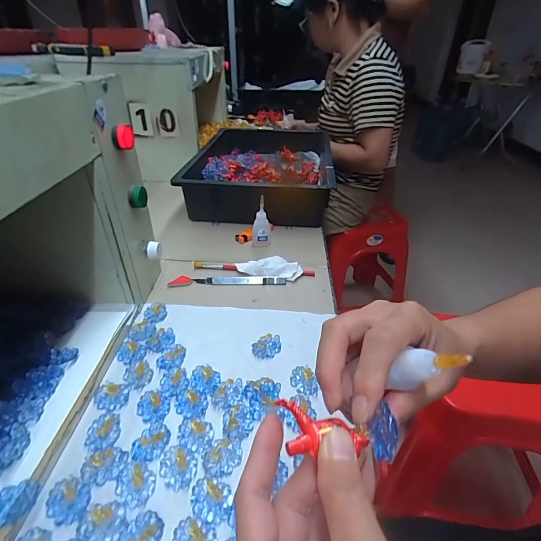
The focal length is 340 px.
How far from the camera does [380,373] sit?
0.550 ft

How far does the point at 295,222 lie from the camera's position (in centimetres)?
68.0

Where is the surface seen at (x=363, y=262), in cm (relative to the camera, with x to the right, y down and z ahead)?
(43.4, -3.6, 159.5)

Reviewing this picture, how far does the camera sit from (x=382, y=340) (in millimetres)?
172

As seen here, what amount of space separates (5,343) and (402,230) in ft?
3.87

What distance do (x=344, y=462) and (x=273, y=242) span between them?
515 mm

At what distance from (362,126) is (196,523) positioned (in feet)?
3.08

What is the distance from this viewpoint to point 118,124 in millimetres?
388

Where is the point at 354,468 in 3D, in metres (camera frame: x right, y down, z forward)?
(0.035, 0.084, 0.144)

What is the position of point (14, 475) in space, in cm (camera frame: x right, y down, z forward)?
(-21.2, 17.0, 28.3)

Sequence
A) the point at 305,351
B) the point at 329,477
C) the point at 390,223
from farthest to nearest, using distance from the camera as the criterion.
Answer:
the point at 390,223
the point at 305,351
the point at 329,477

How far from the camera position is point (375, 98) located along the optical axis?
0.92 meters

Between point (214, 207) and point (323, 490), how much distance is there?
590mm

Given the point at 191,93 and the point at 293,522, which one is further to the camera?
the point at 191,93

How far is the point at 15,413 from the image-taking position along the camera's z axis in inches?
12.33

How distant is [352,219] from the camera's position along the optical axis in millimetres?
1156

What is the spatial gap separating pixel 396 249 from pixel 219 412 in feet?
3.46

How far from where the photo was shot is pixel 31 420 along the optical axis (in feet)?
1.05

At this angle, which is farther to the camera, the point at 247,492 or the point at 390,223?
the point at 390,223

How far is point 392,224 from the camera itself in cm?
124.9

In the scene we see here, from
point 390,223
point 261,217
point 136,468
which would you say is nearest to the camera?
point 136,468

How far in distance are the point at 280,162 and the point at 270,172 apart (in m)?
0.25

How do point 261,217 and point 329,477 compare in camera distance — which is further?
point 261,217
